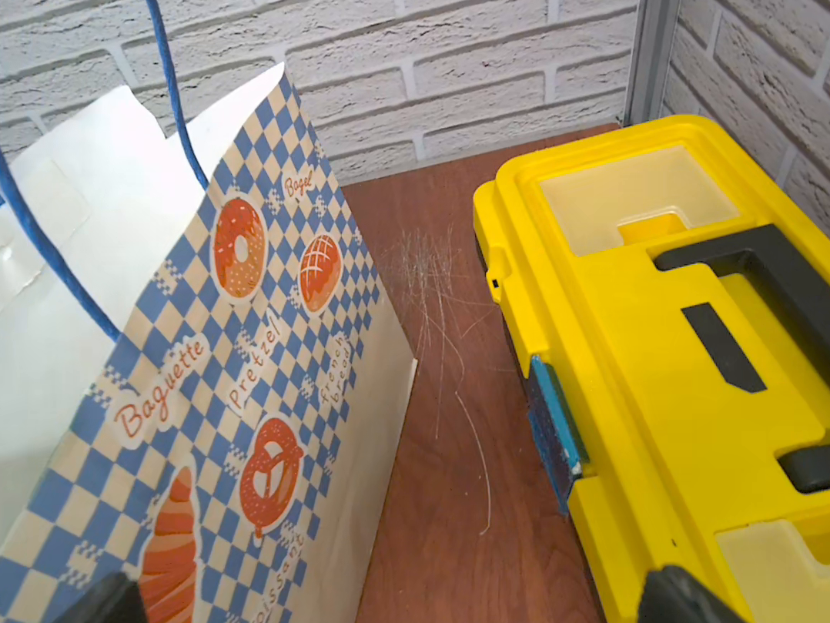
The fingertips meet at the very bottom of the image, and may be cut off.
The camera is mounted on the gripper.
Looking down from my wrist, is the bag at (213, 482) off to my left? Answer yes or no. Yes.
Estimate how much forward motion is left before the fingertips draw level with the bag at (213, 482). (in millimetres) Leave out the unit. 114
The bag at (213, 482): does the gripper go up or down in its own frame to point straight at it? down
